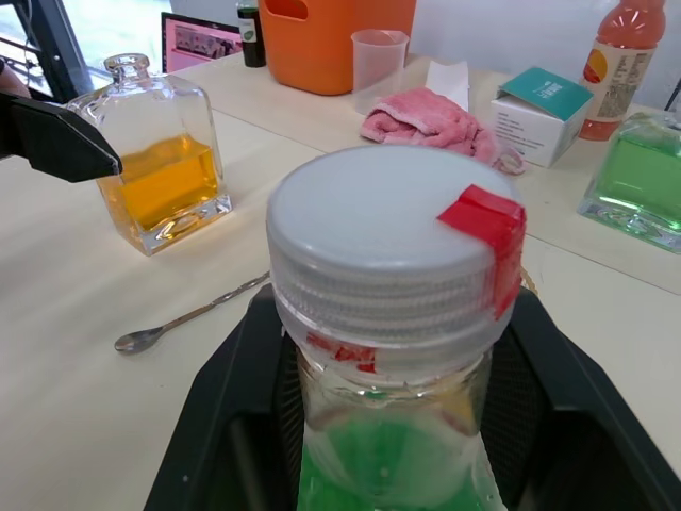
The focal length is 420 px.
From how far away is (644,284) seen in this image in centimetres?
32.0

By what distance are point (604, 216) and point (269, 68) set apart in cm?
50.2

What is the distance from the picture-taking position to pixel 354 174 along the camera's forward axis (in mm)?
67

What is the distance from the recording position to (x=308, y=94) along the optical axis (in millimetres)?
608

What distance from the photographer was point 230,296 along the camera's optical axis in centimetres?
30.4

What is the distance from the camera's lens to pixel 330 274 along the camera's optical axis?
2.08 inches

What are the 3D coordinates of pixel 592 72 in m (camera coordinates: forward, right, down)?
(0.469, 0.288, -0.206)

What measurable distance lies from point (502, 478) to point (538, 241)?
333mm

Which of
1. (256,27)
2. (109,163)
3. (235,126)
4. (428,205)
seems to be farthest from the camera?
(256,27)

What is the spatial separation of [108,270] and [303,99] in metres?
0.377

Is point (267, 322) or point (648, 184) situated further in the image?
point (648, 184)

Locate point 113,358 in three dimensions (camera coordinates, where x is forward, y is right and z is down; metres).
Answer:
(0.261, -0.144, 0.066)

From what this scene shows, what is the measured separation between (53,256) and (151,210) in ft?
0.306

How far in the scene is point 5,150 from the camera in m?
0.178

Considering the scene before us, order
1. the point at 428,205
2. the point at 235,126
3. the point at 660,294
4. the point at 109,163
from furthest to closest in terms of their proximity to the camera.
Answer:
the point at 235,126, the point at 660,294, the point at 109,163, the point at 428,205

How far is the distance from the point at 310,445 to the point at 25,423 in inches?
9.23

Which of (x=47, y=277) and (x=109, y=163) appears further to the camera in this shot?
(x=47, y=277)

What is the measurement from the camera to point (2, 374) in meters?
0.250

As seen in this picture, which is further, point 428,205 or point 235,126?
point 235,126

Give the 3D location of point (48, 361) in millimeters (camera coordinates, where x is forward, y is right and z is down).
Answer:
(257, -183, 68)

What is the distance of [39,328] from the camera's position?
10.92 inches

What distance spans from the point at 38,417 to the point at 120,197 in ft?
0.505

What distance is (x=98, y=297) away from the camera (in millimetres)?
300
